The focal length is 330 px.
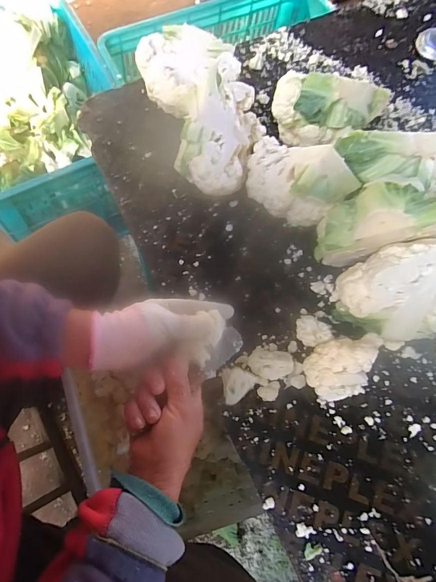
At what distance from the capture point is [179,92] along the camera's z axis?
0.506 m

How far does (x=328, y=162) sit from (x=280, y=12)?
738mm

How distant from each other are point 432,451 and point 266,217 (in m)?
0.370

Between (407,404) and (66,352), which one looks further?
(407,404)

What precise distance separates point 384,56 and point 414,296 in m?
0.487

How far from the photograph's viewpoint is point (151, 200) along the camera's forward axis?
521 millimetres

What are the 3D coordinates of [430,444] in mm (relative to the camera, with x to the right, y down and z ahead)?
(253, 193, 435)

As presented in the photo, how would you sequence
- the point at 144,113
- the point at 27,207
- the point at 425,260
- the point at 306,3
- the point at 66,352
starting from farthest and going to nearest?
the point at 306,3 → the point at 27,207 → the point at 144,113 → the point at 425,260 → the point at 66,352

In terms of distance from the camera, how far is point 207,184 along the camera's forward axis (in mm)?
459

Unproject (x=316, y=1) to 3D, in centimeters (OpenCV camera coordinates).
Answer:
(20.8, -65.4, 92.1)

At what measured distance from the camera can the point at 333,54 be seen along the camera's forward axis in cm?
69.4

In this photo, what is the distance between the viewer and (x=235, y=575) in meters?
0.340

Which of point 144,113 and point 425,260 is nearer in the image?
point 425,260

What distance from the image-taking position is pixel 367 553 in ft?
1.248

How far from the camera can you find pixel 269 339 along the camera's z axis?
1.503 ft

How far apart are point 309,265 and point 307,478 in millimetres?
280

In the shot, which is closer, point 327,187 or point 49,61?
point 327,187

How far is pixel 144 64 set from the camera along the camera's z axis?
0.533 metres

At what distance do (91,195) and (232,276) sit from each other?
1.363 ft

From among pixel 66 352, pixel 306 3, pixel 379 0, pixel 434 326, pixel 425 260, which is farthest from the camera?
pixel 306 3

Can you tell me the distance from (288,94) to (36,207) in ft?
1.645

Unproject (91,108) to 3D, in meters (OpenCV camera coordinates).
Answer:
(-0.219, -0.299, 0.576)

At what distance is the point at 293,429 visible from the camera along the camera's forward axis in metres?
0.422
